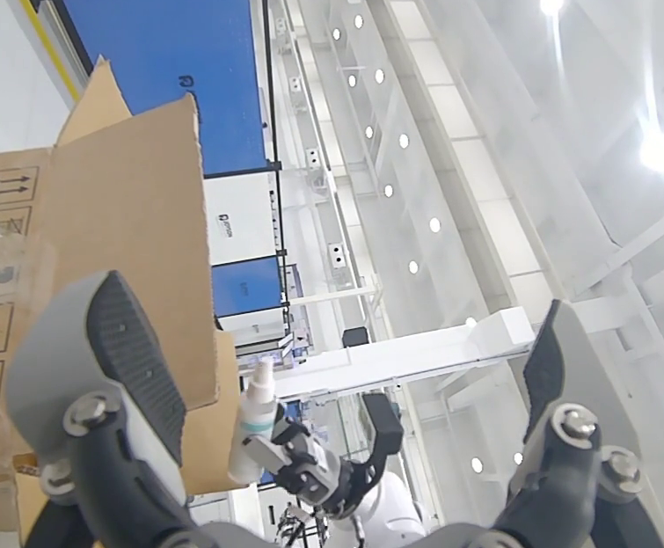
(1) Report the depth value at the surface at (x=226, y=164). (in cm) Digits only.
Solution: 327
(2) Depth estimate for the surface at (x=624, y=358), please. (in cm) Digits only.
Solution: 453
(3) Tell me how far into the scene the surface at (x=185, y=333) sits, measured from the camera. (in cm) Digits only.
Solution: 22
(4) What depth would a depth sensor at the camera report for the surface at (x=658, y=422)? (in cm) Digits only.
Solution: 419
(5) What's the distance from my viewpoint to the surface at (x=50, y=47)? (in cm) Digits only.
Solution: 214
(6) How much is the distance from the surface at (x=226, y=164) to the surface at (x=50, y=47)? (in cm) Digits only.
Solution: 134
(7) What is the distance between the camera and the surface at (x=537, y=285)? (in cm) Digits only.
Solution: 528
